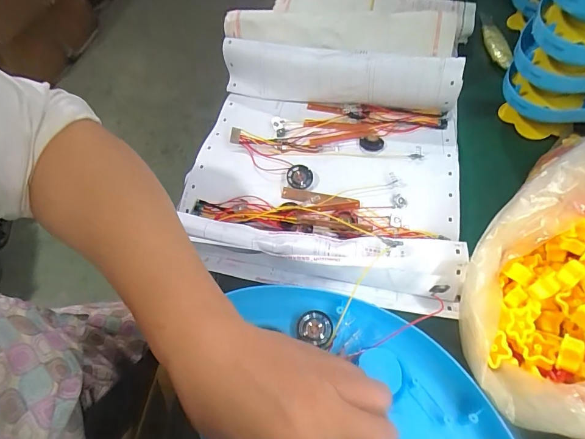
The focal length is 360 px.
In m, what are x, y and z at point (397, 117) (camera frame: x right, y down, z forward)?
(0.131, -0.126, 0.440)

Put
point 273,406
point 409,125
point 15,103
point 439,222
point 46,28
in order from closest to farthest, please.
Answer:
point 273,406
point 15,103
point 439,222
point 409,125
point 46,28

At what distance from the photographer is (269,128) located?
1.461ft

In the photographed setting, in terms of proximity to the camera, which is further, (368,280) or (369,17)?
(369,17)

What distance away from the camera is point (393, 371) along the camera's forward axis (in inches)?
10.15

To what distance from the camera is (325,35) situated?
0.480m

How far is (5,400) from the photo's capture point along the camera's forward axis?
186 mm

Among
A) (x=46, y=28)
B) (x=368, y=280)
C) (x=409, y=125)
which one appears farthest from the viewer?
(x=46, y=28)

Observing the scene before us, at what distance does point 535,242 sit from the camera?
27.5cm

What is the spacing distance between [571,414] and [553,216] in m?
0.135

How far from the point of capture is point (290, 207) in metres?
0.353

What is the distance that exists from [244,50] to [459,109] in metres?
0.277

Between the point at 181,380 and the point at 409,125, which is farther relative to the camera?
the point at 409,125

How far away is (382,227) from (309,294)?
4.46 inches

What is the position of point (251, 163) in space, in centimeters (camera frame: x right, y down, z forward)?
(-4.5, -6.3, 40.5)

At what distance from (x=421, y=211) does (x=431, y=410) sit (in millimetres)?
178

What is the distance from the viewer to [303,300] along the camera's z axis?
28.2cm

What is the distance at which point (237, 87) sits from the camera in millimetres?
487

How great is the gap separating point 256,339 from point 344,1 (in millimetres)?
627

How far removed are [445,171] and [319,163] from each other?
134 mm

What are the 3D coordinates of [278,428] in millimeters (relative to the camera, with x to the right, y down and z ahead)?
(-7, 111, 190)

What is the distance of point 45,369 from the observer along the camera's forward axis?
0.698ft

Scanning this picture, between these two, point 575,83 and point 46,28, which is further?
point 46,28
